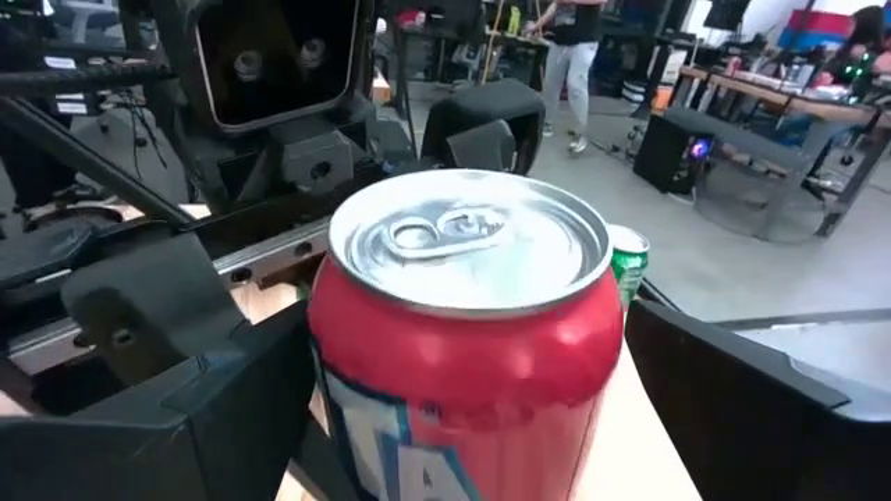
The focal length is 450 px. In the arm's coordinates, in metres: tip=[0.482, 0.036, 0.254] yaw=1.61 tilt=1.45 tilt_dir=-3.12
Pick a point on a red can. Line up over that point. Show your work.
Red can: at (465, 308)
Spot straight below the gripper: (487, 323)
Gap right in the image ≈ -0.010 m
Gap up in the image ≈ -0.033 m (as if seen from straight overhead; perspective puts the point's pixel above the landing spot)
Image right, in the arm's axes = (cos(yaw), sin(yaw)) = (cos(1.61), sin(1.61)) = (-0.039, 0.999)
Image up, in the arm's axes = (-sin(yaw), cos(yaw)) = (-0.999, -0.039)
Move = gap right × image right + gap up × image up = -0.010 × (-0.039, 0.999) + (-0.033) × (-0.999, -0.039) = (0.033, -0.009) m
Goal = tip + move = (0.482, 0.036) + (0.033, -0.009) = (0.515, 0.027) m
Distance to move = √(0.033² + (-0.009)²) = 0.034 m
Lined up before the move (within 0.02 m)? 0.034 ≥ 0.02, so no
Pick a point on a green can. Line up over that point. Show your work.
Green can: at (629, 242)
Spot straight below the gripper: (487, 323)
Gap right in the image ≈ 0.194 m
Gap up in the image ≈ 0.323 m
Image right, in the arm's axes = (cos(yaw), sin(yaw)) = (cos(1.61), sin(1.61)) = (-0.039, 0.999)
Image up, in the arm's axes = (-sin(yaw), cos(yaw)) = (-0.999, -0.039)
Move = gap right × image right + gap up × image up = 0.194 × (-0.039, 0.999) + 0.323 × (-0.999, -0.039) = (-0.330, 0.181) m
Goal = tip + move = (0.482, 0.036) + (-0.330, 0.181) = (0.152, 0.217) m
Distance to move = √((-0.330)² + 0.181²) = 0.376 m
Lined up before the move (within 0.02 m)? 0.376 ≥ 0.02, so no
